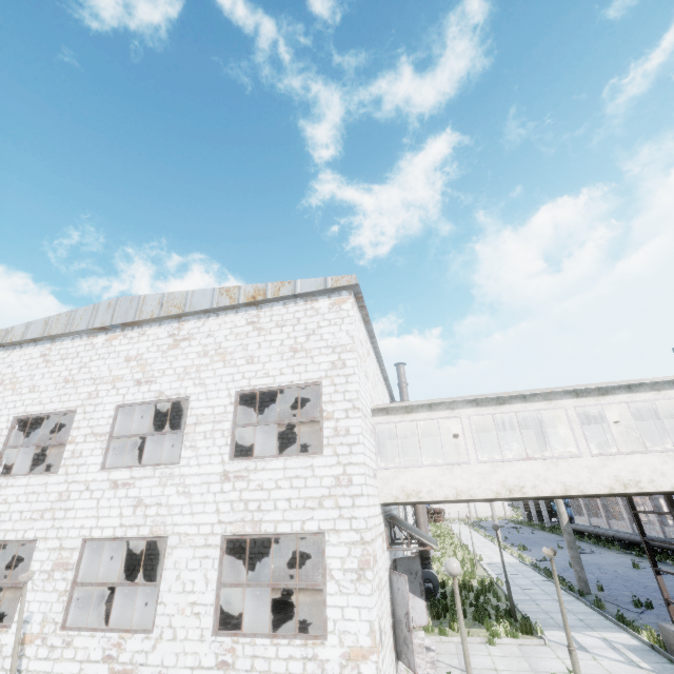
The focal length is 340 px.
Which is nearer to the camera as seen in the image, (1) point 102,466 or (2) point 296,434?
(1) point 102,466

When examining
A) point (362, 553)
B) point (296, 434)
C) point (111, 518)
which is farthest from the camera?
point (296, 434)

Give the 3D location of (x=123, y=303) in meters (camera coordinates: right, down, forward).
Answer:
(-8.38, -1.30, 13.24)

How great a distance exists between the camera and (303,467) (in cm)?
928

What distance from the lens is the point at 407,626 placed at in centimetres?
953

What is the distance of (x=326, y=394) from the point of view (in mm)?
10016

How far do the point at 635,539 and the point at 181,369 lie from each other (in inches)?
1403

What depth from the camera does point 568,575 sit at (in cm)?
2070

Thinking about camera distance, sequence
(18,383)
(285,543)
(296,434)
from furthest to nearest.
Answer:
(296,434)
(285,543)
(18,383)

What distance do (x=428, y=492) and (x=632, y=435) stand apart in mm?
8833

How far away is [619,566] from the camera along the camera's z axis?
2269 centimetres

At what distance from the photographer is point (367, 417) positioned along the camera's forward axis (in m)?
10.7

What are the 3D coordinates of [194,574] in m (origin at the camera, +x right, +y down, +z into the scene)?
(-3.72, 6.18, 8.77)

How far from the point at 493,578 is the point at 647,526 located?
18.4 metres

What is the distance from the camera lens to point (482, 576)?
21391mm

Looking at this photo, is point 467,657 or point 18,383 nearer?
point 467,657

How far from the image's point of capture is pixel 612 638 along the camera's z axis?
11.6m

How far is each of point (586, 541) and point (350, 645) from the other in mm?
38547

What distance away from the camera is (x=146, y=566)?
59.5ft

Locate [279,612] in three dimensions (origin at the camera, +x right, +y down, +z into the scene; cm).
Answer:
(-248, 1188, 1454)

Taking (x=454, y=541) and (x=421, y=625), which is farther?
(x=454, y=541)

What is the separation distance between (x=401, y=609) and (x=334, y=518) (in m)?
4.11

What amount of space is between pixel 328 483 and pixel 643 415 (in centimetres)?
1290
